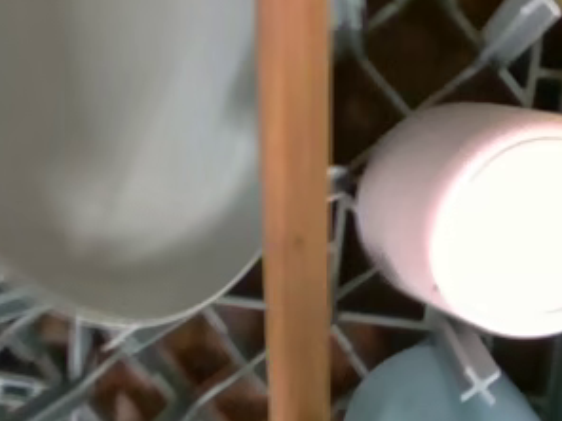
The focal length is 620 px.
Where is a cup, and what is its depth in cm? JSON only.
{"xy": [500, 186], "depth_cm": 15.0}
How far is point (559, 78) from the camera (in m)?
0.232
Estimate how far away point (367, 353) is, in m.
0.263
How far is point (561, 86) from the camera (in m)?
0.233
